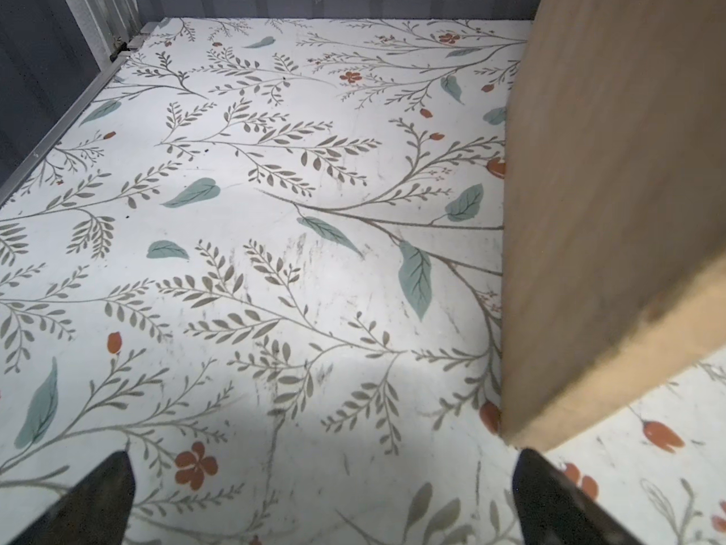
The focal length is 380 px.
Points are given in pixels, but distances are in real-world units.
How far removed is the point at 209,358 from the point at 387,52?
0.821 feet

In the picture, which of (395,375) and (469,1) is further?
(469,1)

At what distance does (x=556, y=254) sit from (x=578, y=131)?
3.4cm

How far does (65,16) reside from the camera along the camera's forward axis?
1.041 ft

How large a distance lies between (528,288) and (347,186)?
0.108 meters

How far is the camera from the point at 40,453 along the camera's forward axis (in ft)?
0.431

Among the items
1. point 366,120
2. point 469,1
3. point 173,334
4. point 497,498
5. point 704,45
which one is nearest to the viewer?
point 704,45

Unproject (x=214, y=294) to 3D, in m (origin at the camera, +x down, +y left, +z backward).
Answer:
(0.009, 0.069, -0.171)

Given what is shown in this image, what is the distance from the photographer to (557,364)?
0.108 meters

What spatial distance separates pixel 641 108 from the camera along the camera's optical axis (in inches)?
3.37

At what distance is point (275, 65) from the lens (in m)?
0.282

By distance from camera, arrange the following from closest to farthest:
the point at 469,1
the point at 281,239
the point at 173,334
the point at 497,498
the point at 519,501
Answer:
1. the point at 519,501
2. the point at 497,498
3. the point at 173,334
4. the point at 281,239
5. the point at 469,1

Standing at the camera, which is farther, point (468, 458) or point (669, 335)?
point (468, 458)

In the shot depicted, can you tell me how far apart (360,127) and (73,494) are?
21.7 centimetres

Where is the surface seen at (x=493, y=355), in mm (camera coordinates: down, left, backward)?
(30, -50, -159)

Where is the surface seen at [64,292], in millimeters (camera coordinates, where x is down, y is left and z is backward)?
(9, 143, -169)

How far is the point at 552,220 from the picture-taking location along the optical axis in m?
0.128

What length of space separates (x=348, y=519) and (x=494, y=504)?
0.048 meters

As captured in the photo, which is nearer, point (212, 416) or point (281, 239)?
point (212, 416)

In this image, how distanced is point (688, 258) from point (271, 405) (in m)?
0.127

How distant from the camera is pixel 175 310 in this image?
0.166 meters

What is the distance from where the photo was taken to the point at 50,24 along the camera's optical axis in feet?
0.991

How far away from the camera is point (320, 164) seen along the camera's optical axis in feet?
0.722
